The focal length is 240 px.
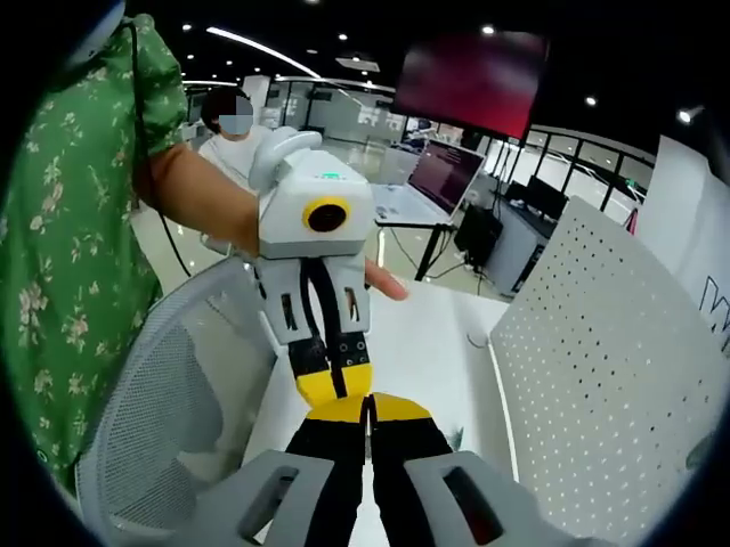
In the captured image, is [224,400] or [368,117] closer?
[224,400]

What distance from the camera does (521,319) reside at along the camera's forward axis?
40.1 centimetres

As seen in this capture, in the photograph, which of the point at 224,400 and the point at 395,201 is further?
the point at 395,201

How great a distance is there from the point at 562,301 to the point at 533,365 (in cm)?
12.1

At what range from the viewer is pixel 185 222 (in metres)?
0.215

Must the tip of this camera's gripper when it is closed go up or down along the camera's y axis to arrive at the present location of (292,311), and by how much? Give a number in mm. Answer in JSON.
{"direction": "up", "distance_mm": 36}

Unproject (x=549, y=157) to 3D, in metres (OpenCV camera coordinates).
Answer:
(3.719, -2.564, 3.427)

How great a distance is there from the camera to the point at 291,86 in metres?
4.468

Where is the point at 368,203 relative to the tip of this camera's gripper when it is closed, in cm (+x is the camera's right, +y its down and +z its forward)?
(-1.1, -10.2, 1.1)

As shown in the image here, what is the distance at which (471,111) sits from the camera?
1.594ft

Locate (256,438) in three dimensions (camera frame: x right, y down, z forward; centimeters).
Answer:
(-15.5, 21.5, 25.5)

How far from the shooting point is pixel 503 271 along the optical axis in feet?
7.012

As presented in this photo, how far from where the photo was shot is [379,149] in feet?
16.350

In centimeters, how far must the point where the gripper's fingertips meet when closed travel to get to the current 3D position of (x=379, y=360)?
29.7

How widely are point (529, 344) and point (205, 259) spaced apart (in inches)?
83.70

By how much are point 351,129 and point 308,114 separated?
128.2 cm

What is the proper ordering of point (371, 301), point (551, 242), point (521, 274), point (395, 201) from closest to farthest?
1. point (551, 242)
2. point (371, 301)
3. point (395, 201)
4. point (521, 274)

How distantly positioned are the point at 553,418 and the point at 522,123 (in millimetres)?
585

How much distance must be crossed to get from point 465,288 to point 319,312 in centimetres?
197.2

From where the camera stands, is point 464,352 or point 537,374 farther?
point 464,352

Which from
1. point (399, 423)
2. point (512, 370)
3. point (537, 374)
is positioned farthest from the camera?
point (512, 370)

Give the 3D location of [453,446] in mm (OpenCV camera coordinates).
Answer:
(134, 259, 299)

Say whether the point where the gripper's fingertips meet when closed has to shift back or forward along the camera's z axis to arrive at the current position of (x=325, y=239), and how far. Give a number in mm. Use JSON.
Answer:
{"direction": "forward", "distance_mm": 28}

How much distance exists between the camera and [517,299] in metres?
0.431

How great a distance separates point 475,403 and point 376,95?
621.1cm

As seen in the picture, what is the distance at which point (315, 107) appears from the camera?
15.953 ft

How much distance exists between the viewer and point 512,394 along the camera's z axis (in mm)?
356
